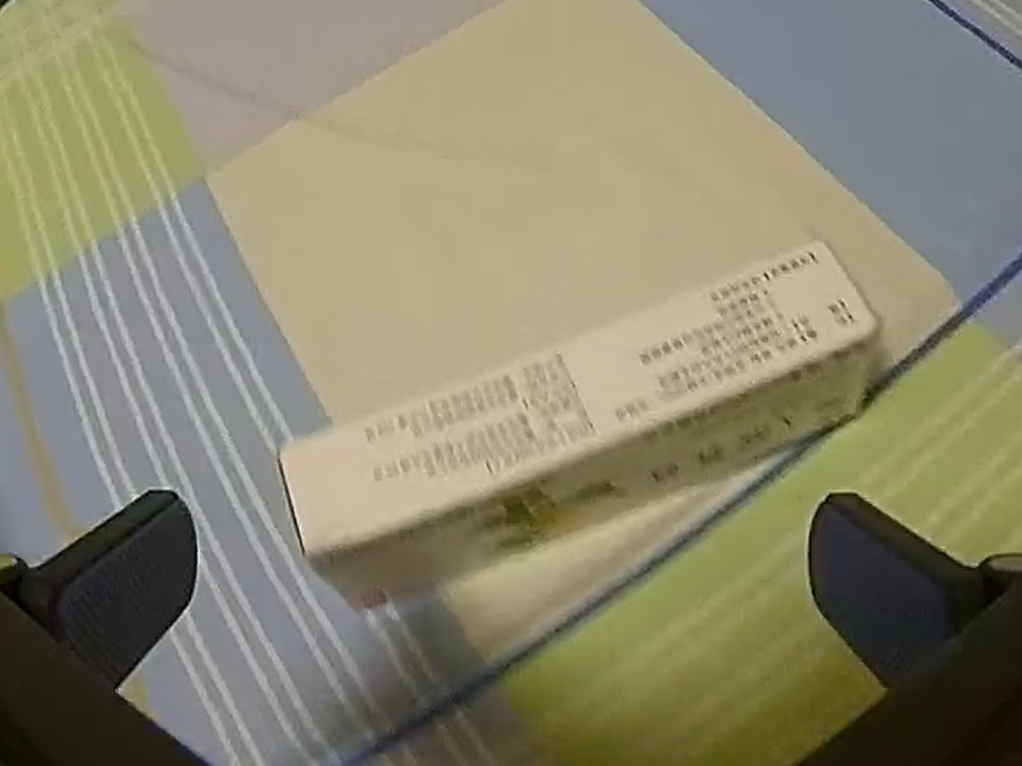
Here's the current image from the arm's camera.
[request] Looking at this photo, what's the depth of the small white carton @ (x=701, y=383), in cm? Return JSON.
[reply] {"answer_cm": 20.4}
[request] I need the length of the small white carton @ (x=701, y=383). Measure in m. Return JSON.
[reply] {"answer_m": 0.124}
